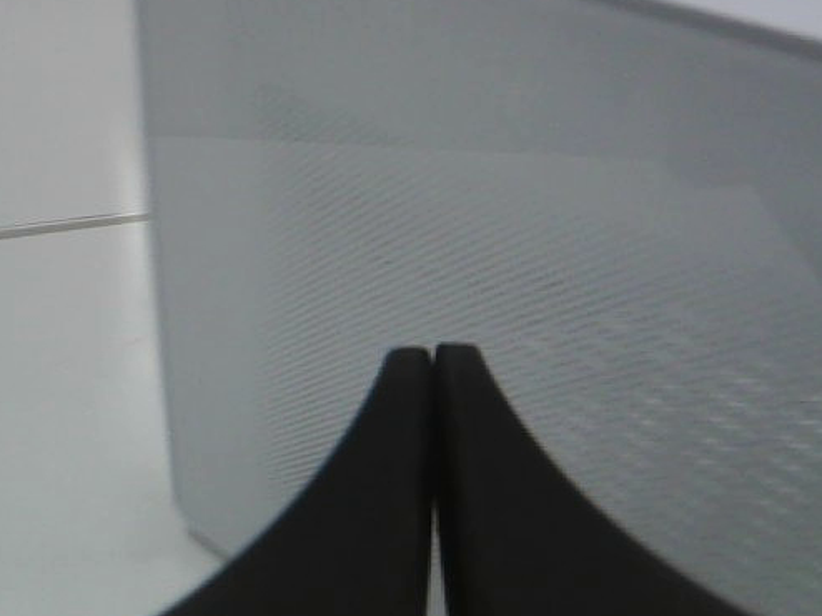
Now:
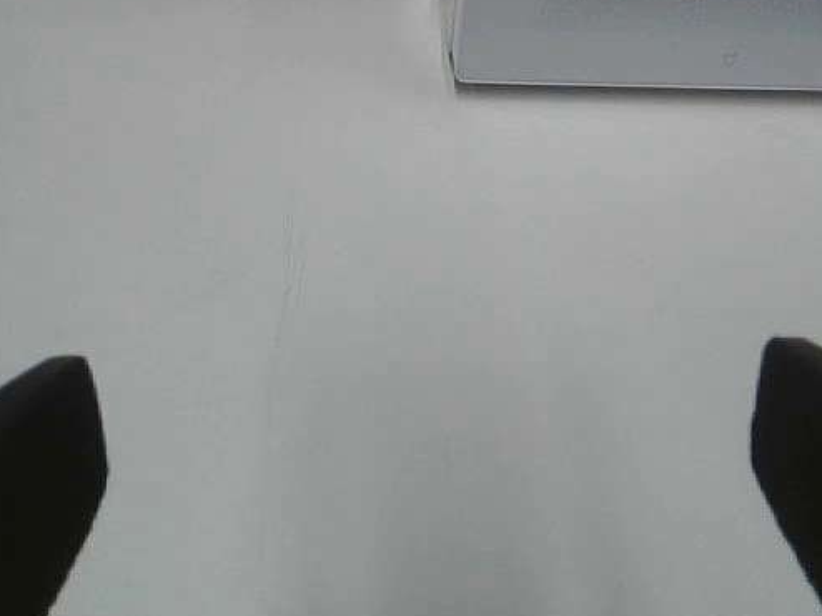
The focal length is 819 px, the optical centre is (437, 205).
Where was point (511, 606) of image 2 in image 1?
out of view
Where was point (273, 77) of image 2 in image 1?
out of view
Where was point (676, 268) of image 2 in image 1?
out of view
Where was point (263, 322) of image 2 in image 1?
out of view
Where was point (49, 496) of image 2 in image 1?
on the gripper
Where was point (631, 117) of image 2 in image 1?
hidden
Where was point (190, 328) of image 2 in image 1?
out of view
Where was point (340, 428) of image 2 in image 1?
out of view
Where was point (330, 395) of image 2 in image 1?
out of view
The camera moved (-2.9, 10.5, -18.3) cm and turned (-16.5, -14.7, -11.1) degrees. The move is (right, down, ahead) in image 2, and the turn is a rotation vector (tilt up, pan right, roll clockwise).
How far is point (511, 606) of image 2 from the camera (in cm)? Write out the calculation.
Match in image 1: out of view, so can't triangulate
Depth ≈ 33.9 cm
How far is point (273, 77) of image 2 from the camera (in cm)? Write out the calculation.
Match in image 1: out of view, so can't triangulate
Depth ≈ 54.8 cm
